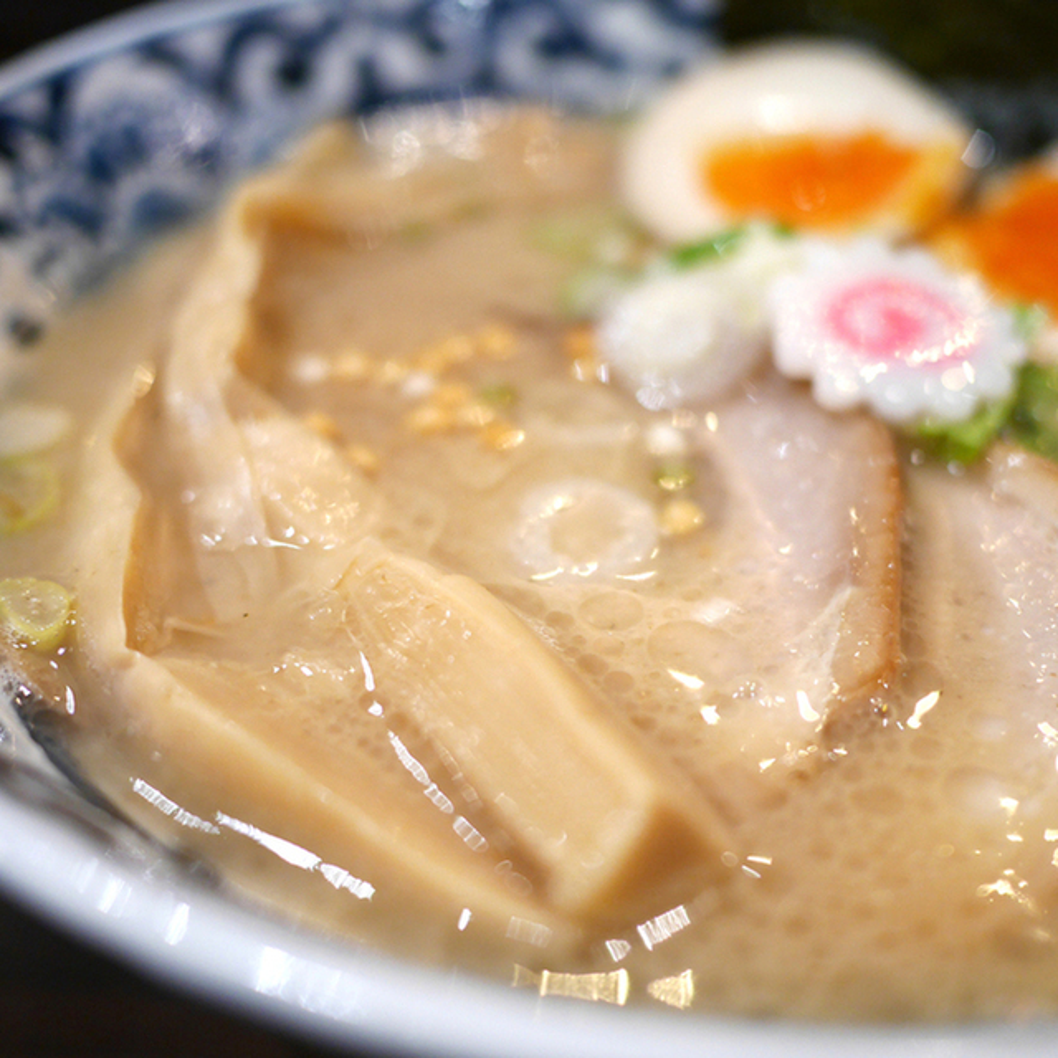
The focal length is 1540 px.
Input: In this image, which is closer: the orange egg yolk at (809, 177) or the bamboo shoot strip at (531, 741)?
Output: The bamboo shoot strip is nearer the lens.
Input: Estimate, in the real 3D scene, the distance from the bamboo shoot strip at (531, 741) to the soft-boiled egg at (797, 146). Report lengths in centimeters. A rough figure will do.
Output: About 12 centimeters, straight-line.
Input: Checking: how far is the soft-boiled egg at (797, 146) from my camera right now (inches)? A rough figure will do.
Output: That's 9 inches.
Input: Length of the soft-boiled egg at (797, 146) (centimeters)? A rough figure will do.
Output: around 5 centimeters
